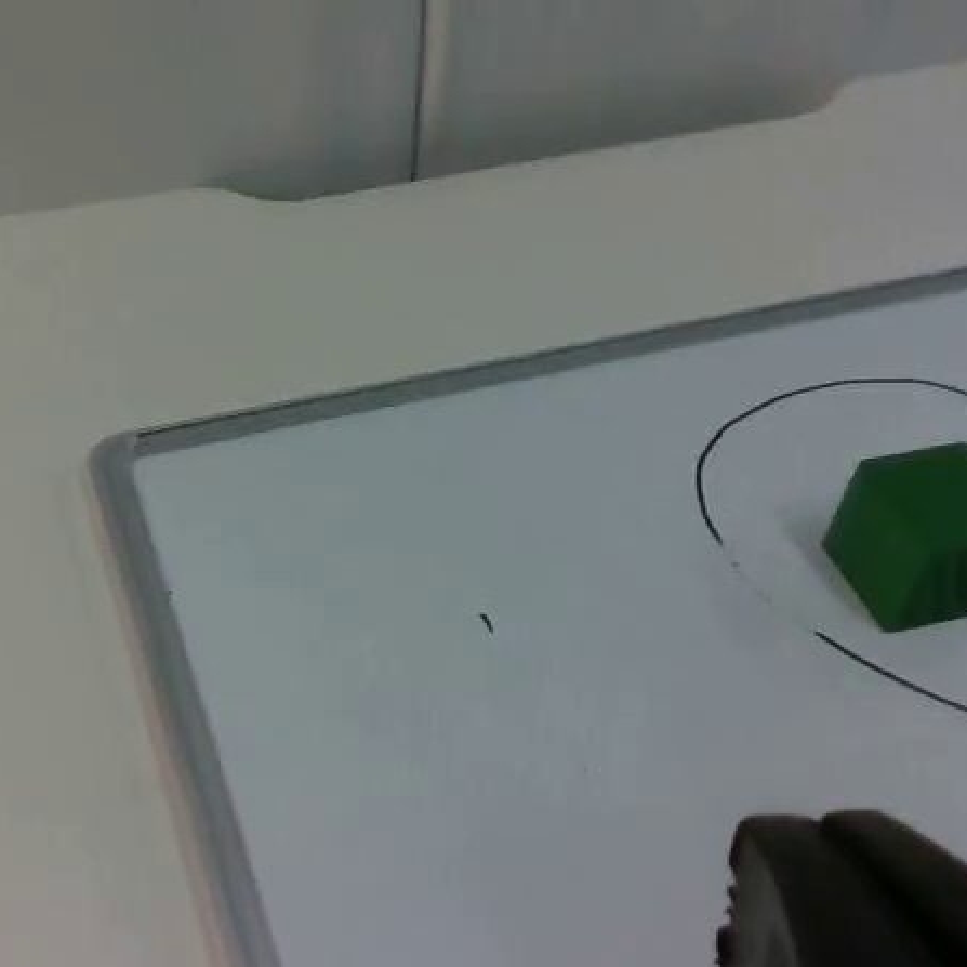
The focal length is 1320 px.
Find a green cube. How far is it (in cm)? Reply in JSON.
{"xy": [903, 539], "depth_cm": 51.1}
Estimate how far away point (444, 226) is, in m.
0.727
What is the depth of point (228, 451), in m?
0.601
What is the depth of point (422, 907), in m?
0.450
